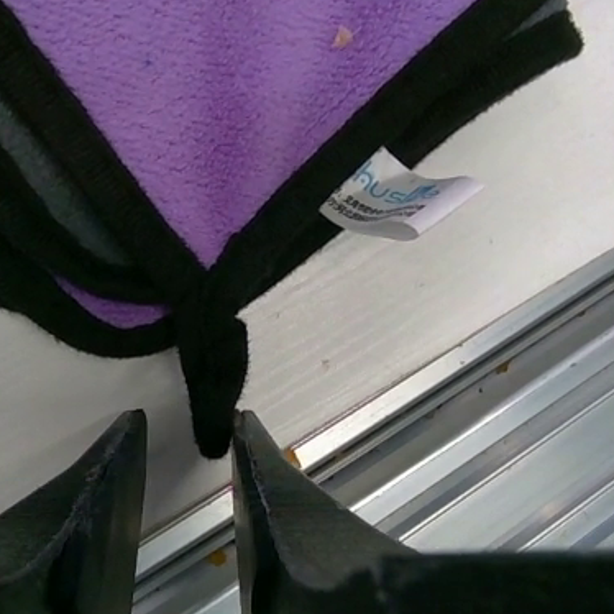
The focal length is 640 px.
> If I push the towel @ <110, 114> from its left side, will it move away from the centre or toward the centre of the photo?
A) toward the centre
B) away from the centre
A
> Which way should a virtual pan shift the view, right or left, so that the towel @ <110, 114> drifts toward the edge?
A) left
B) right
B
